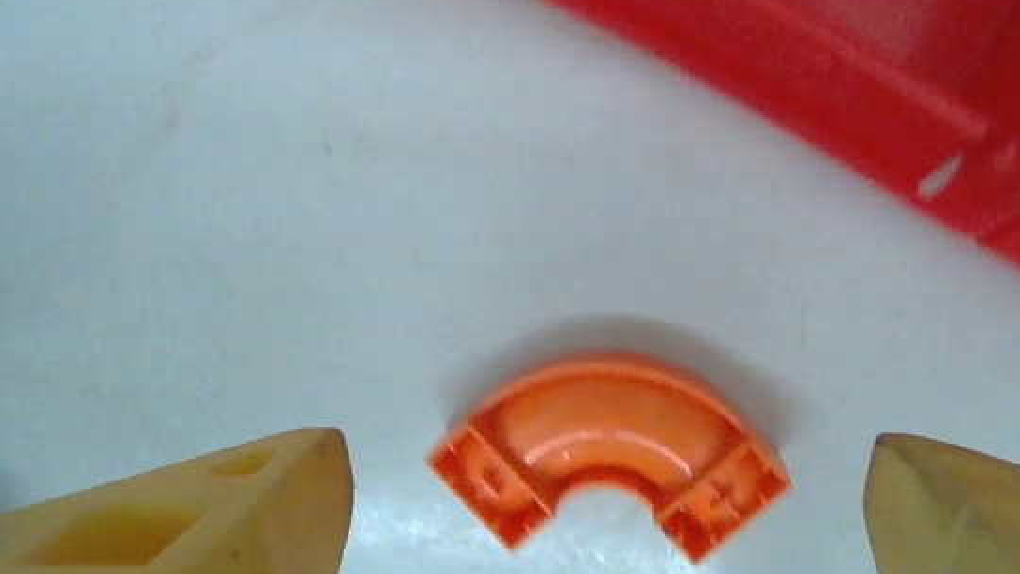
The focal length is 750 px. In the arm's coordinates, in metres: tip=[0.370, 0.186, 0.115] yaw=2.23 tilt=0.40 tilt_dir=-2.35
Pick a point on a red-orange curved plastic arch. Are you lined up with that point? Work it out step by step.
Red-orange curved plastic arch: pixel (624, 420)
Going straight down, the gripper lands at: (631, 305)
Offset right in the picture ≈ -0.002 m
Offset up in the picture ≈ -0.027 m
Picture right, in the arm's axes = (cos(yaw), sin(yaw)) = (cos(2.23), sin(2.23)) = (-0.612, 0.790)
Picture up, in the arm's axes = (-sin(yaw), cos(yaw)) = (-0.790, -0.612)
Move = offset right × picture right + offset up × picture up = -0.002 × (-0.612, 0.790) + (-0.027) × (-0.790, -0.612) = (0.023, 0.015) m
Goal = tip + move = (0.370, 0.186) + (0.023, 0.015) = (0.393, 0.201) m
Distance to move = √(0.023² + 0.015²) = 0.027 m
Lined up (within 0.02 m)? 0.027 ≥ 0.02, so no
